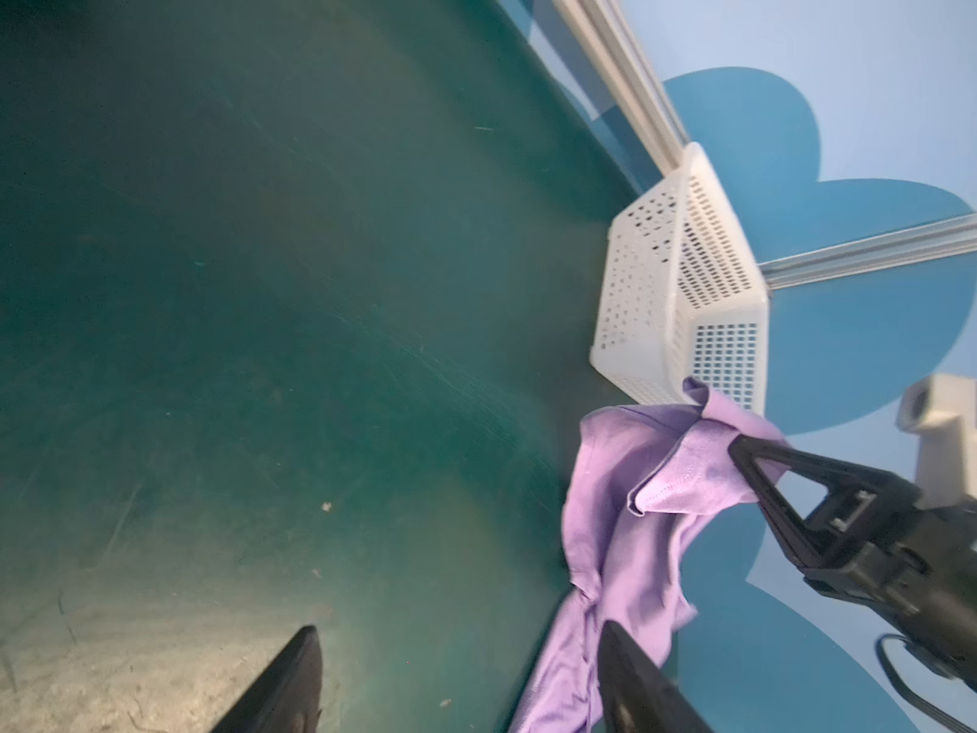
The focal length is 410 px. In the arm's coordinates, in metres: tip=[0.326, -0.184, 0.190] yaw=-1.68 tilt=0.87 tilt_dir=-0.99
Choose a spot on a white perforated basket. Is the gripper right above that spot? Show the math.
White perforated basket: at (675, 284)
Going straight down, the gripper lands at: (234, 504)
Offset right in the picture ~ 0.338 m
Offset up in the picture ~ 0.158 m
Picture right, in the arm's axes = (cos(yaw), sin(yaw)) = (cos(-1.68), sin(-1.68)) = (-0.109, -0.994)
Picture up, in the arm's axes = (-sin(yaw), cos(yaw)) = (0.994, -0.109)
Move = offset right * picture right + offset up * picture up = 0.338 * (-0.109, -0.994) + 0.158 * (0.994, -0.109) = (0.120, -0.353) m
New position = tip + move = (0.326, -0.184) + (0.120, -0.353) = (0.446, -0.537) m
Length of the move = sqrt(0.120**2 + (-0.353)**2) = 0.373 m
Lined up (within 0.02 m)? 0.373 >= 0.02, so no
